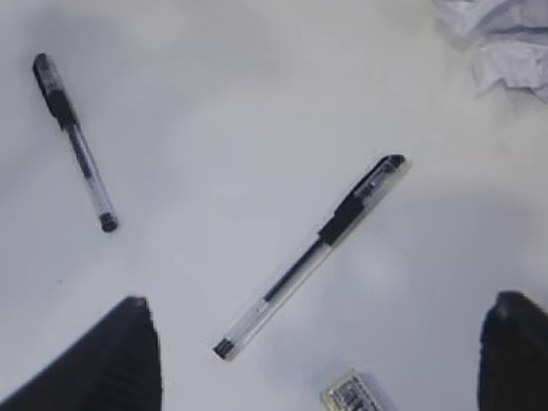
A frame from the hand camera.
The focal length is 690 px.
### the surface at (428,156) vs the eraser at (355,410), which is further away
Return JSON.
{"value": "surface at (428,156)"}

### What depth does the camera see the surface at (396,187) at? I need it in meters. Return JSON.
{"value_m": 0.400}

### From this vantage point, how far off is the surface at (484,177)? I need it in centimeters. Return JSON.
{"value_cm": 39.2}

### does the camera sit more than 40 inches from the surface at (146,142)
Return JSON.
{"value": false}

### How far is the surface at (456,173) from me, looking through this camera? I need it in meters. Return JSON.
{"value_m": 0.397}

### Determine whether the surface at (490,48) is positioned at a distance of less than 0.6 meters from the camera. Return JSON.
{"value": true}

